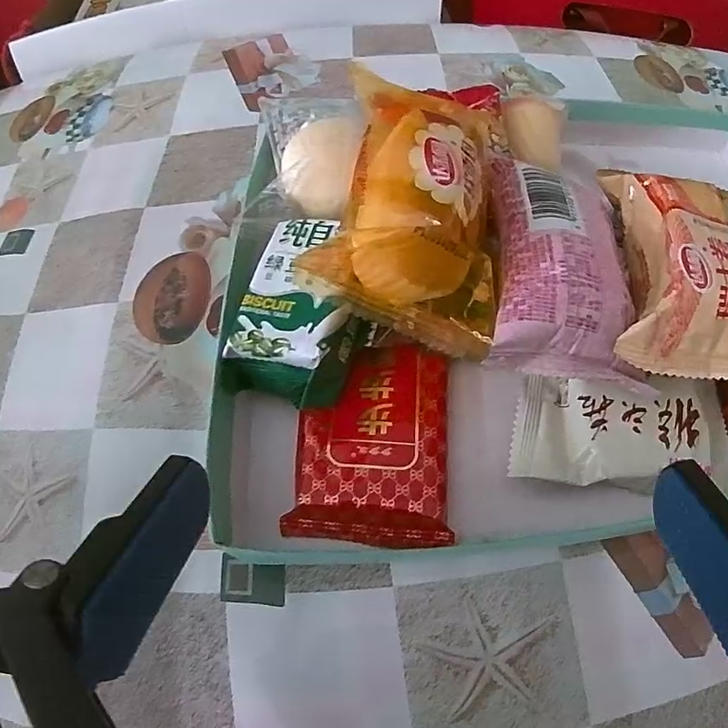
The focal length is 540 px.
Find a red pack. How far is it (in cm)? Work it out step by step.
Location: (377, 448)
Endpoints: (296, 443), (447, 443)
Size in the image = 447 - 296 = 151 px
Real size: about 5.4 cm
Distance from the camera = focal length * real size / size in the image = 540 * 5.4 / 151 = 19.3 cm
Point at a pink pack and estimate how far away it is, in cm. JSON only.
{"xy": [555, 274], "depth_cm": 17.0}
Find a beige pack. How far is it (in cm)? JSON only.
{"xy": [696, 282], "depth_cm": 15.7}
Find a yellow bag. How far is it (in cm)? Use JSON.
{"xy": [419, 221], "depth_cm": 15.8}
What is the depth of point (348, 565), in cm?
17.4
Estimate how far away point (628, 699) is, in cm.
14.3
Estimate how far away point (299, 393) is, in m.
0.190
